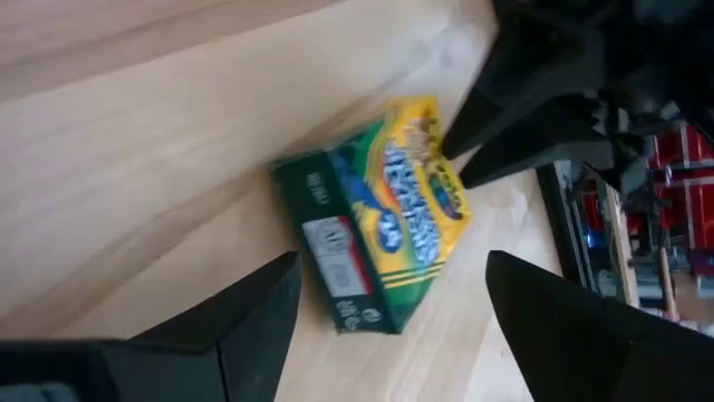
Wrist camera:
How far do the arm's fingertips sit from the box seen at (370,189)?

Approx. 3.5 cm.

